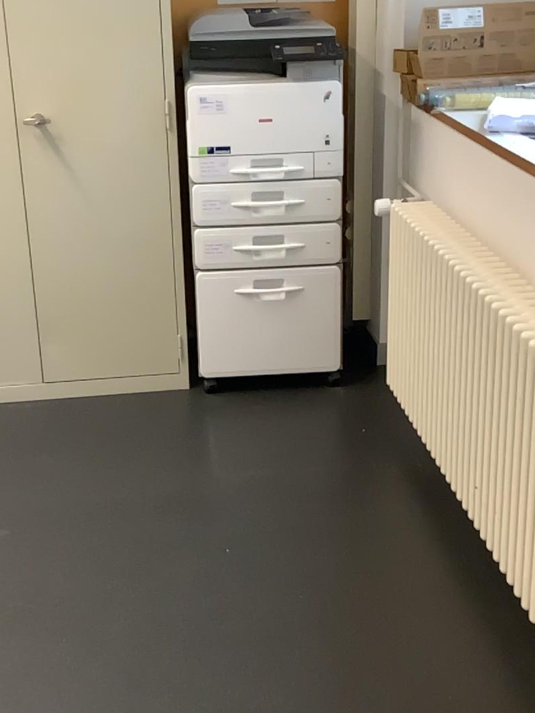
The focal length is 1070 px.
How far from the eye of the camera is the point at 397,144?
363 centimetres

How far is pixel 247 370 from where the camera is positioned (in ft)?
12.0

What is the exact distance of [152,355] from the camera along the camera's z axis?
3666 millimetres

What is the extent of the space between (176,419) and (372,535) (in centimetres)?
92

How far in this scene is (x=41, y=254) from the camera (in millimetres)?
3465

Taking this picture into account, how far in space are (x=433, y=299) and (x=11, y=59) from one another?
148 cm

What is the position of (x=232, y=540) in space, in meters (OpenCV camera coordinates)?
(-0.09, 0.48, 2.81)

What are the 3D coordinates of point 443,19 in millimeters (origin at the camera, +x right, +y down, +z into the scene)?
(558, -1074, 3368)

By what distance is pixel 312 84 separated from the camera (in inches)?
131

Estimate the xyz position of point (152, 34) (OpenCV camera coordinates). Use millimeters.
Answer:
(-358, -1001, 3268)

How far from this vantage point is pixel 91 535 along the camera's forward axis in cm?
284

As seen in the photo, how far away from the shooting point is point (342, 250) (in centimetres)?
357

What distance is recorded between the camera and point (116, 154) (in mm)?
3370

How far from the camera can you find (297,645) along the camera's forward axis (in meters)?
2.40
